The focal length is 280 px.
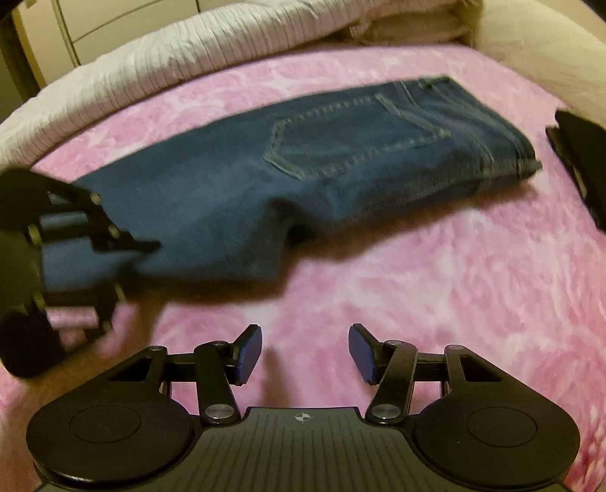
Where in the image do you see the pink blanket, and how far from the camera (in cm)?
(416, 287), 19.9 cm

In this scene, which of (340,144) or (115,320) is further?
(340,144)

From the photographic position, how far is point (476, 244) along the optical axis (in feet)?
0.700

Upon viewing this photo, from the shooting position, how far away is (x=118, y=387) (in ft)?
0.191

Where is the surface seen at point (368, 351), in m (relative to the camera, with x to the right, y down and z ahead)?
(0.026, 0.035, 0.100)

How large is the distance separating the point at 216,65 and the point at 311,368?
602 millimetres

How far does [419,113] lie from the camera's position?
0.292 metres

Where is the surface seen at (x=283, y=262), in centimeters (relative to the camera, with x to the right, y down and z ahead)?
(-1.2, 0.3, 22.1)

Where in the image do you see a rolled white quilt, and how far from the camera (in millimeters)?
(189, 52), 438 millimeters

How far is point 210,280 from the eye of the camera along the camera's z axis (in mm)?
217

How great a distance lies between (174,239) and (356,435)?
0.680ft

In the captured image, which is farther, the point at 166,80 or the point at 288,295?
the point at 166,80

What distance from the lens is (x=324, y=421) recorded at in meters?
0.055

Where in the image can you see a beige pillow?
(541,49)

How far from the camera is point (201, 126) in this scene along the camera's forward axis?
352mm

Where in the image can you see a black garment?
[583, 159]

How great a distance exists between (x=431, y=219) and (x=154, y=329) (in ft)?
0.827

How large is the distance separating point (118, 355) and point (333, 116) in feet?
1.136

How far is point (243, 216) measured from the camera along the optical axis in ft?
0.684

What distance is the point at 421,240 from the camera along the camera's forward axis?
22.1cm

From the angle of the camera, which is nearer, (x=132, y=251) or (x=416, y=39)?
(x=132, y=251)
